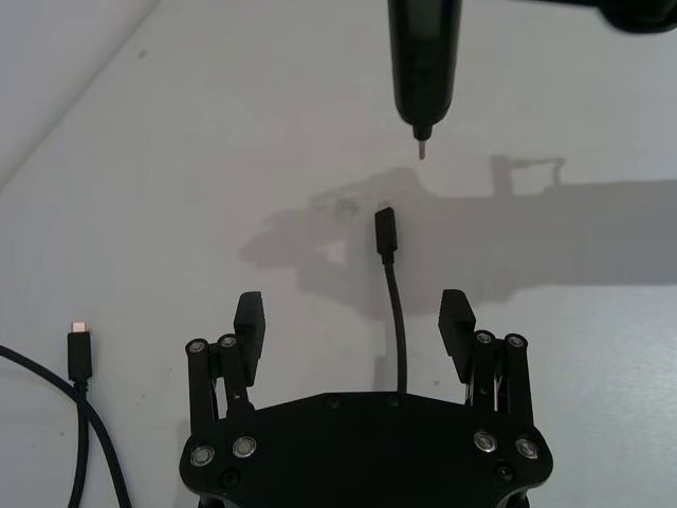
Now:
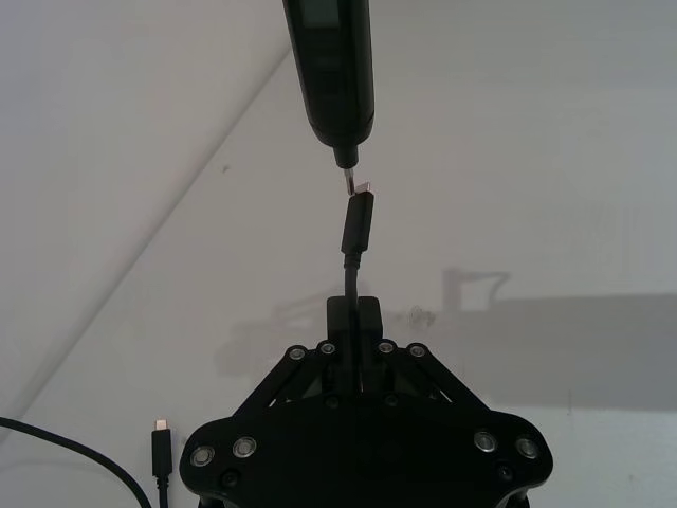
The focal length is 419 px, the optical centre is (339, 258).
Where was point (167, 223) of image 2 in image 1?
[72, 111]
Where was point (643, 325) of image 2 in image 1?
[556, 214]
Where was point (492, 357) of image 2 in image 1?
[412, 244]
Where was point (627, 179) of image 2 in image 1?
[557, 79]
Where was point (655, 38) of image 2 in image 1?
out of view
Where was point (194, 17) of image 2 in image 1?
out of view
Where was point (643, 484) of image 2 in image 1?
[537, 352]
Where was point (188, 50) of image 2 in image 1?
out of view
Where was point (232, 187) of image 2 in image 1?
[149, 75]
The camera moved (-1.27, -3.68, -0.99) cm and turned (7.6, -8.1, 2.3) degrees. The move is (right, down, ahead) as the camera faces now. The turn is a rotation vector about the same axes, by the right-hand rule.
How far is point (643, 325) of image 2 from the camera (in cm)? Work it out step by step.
In image 1: (556, 214)
Lens distortion: small
Without the rotation = (556, 214) rotated by (-7.6, 8.1, -2.3) degrees = (635, 258)
Shift in y = 258 - 325 = -67 px
Pixels from centre = 258 - 258 = 0 px
Depth = (focal length * move down - pixels from centre * move ahead) / shift = (419 * (-3.68) - 0 * (-0.99)) / (-67) = (-1541.92 - 0) / (-67) = -1541.92 / (-67) = 23.0 cm
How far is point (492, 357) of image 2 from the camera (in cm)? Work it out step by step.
In image 1: (412, 244)
Lens distortion: small
Without the rotation = (412, 244) rotated by (-7.6, 8.1, -2.3) degrees = (476, 296)
Shift in y = 296 - 357 = -61 px
Pixels from centre = 296 - 258 = 38 px
Depth = (focal length * move down - pixels from centre * move ahead) / shift = (419 * (-3.68) - 38 * (-0.99)) / (-61) = (-1541.92 - (-37.62)) / (-61) = -1504.3 / (-61) = 24.7 cm
